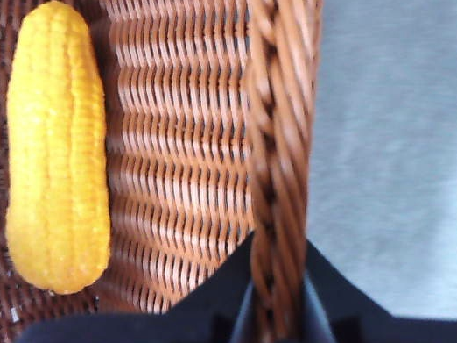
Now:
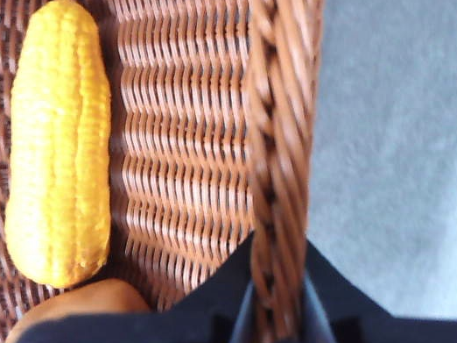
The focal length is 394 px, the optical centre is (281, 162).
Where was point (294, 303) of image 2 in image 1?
on the gripper
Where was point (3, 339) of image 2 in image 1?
out of view
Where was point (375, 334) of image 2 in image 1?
on the gripper
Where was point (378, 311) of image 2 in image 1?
on the gripper
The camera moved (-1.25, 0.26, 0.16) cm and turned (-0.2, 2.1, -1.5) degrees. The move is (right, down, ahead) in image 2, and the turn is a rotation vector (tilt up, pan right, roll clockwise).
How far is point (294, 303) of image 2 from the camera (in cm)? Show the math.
Match in image 1: it moves with the camera, so can't triangulate
Estimated depth ≈ 9.3 cm
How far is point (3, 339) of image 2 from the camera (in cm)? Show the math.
Match in image 1: out of view, so can't triangulate
Estimated depth ≈ 21.6 cm
